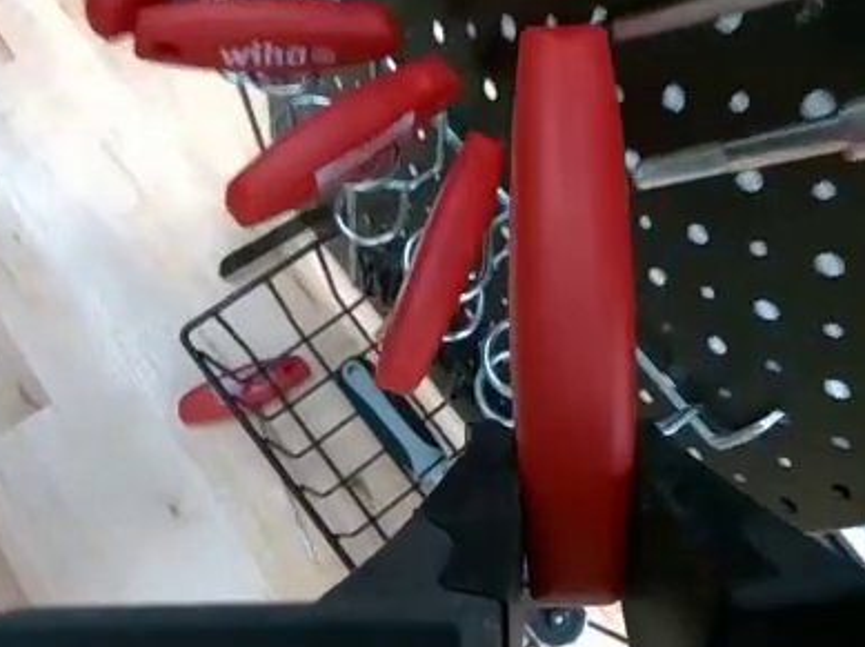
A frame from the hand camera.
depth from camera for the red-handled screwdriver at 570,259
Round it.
The depth is 9 centimetres.

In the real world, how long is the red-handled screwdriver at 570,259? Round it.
close to 8 centimetres

